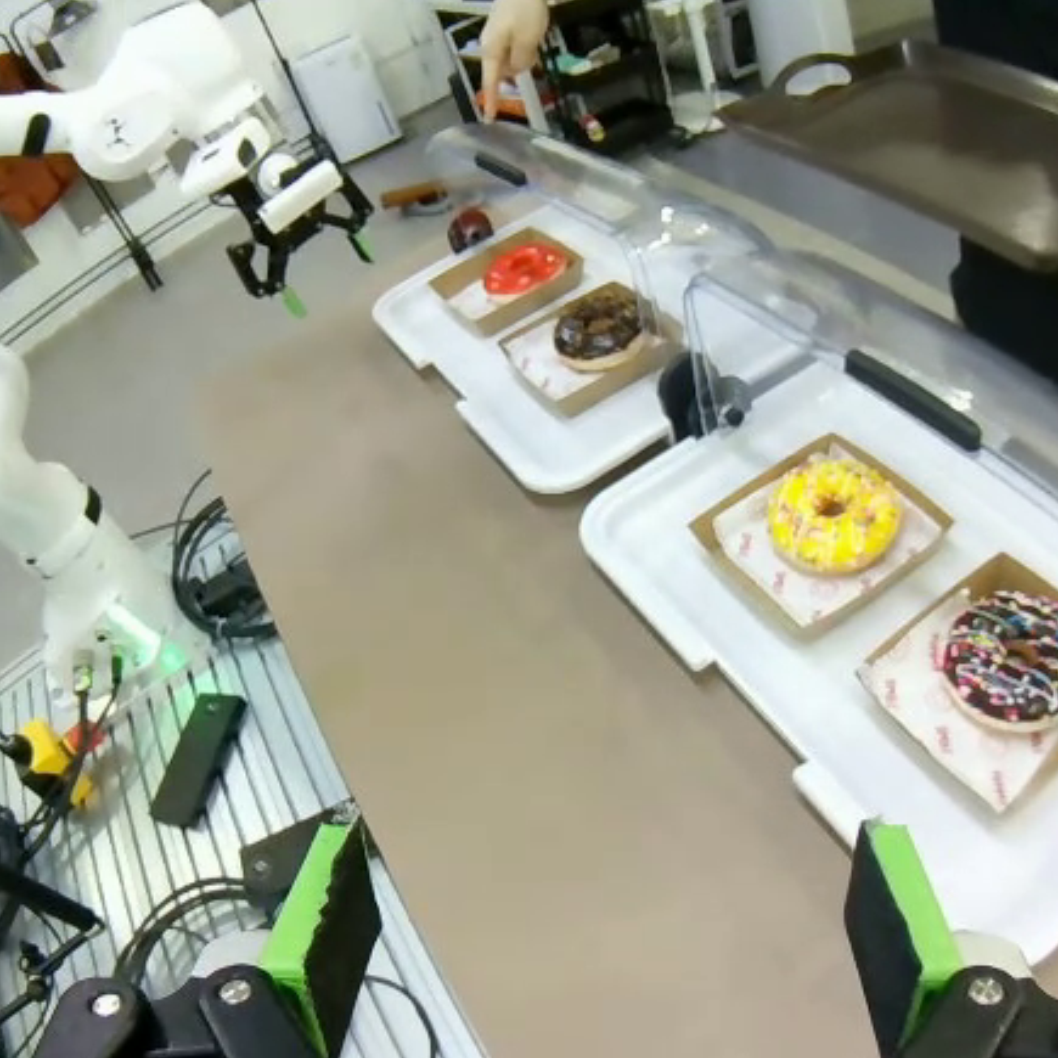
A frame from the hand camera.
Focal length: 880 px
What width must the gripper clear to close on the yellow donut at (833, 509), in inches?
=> 3.6
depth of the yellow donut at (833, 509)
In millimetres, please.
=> 605
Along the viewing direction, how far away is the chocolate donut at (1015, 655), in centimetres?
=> 48.3
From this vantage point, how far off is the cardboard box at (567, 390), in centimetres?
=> 79.9
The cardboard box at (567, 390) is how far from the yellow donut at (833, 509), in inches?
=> 11.7
